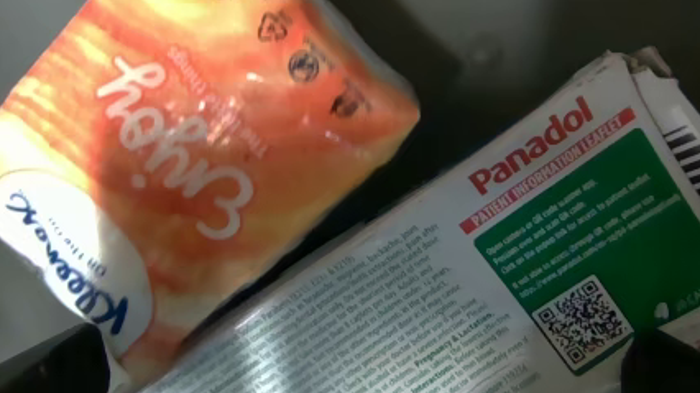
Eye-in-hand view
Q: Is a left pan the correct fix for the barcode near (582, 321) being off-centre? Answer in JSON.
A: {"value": "no"}
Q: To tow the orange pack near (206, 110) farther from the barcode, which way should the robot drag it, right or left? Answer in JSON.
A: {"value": "left"}
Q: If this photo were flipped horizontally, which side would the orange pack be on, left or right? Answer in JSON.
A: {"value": "right"}
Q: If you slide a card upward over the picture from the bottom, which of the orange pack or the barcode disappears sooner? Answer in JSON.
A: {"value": "the barcode"}
